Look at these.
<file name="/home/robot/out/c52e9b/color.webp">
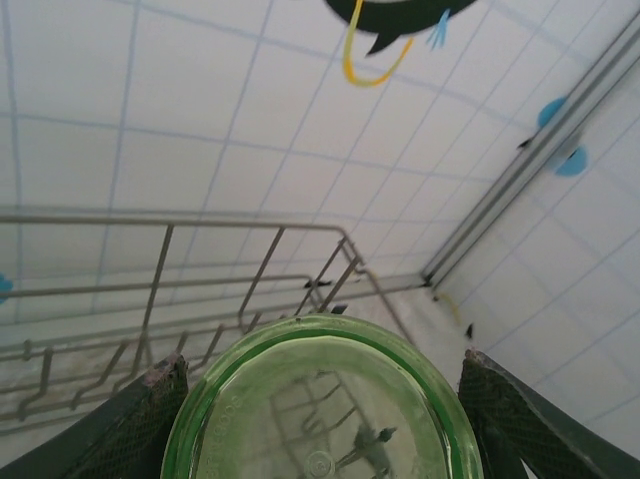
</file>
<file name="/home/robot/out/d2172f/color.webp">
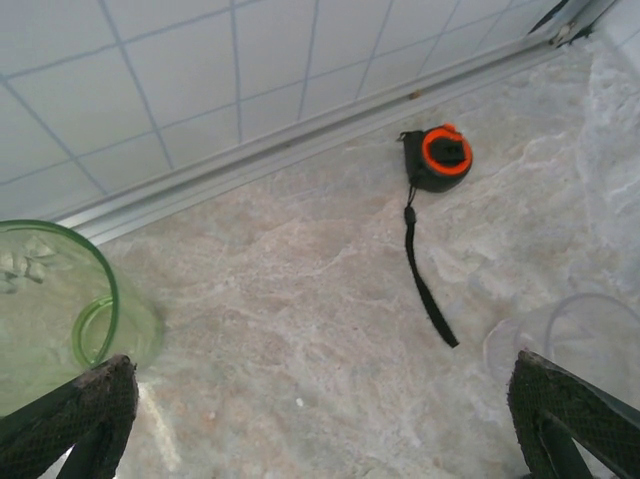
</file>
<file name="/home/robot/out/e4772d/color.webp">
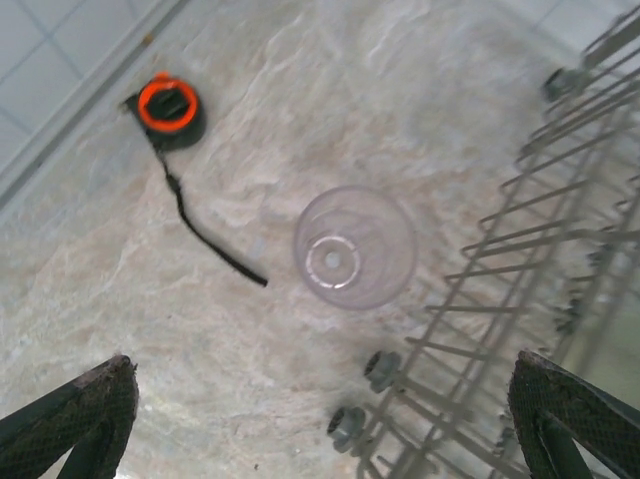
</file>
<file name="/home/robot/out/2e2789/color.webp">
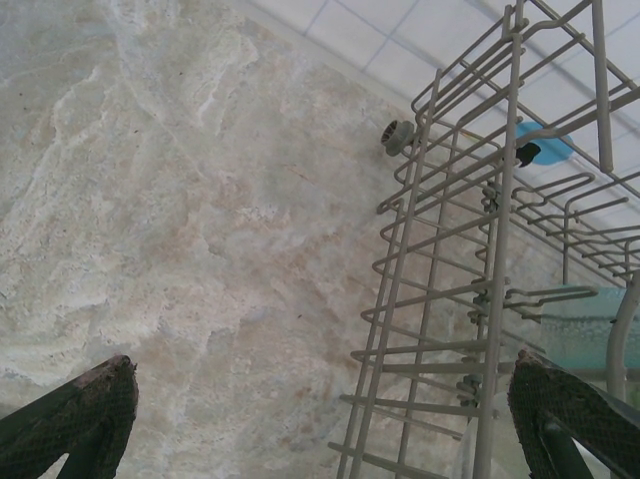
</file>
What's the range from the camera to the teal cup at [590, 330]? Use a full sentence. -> The range from the camera to the teal cup at [590, 330] is 31.6 centimeters.
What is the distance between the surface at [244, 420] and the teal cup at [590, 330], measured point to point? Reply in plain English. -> Straight-line distance, the surface at [244, 420] to the teal cup at [590, 330]: 28.1 centimeters.
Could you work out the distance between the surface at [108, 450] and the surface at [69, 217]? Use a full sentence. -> The straight-line distance between the surface at [108, 450] and the surface at [69, 217] is 21.2 centimeters.
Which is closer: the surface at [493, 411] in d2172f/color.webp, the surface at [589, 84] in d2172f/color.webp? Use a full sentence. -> Of the surface at [493, 411] in d2172f/color.webp and the surface at [589, 84] in d2172f/color.webp, the lower depth value goes to the surface at [493, 411] in d2172f/color.webp.
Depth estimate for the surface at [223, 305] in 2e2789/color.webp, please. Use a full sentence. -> Relative to the camera, the surface at [223, 305] in 2e2789/color.webp sits at a depth of 27.8 centimeters.
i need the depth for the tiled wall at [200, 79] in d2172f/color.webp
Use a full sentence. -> The image puts the tiled wall at [200, 79] in d2172f/color.webp at a depth of 28.2 centimeters.
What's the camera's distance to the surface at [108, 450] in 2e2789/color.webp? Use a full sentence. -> The distance from the camera to the surface at [108, 450] in 2e2789/color.webp is 8.3 centimeters.
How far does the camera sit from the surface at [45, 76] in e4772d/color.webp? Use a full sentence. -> The camera's distance to the surface at [45, 76] in e4772d/color.webp comes out to 33.7 centimeters.
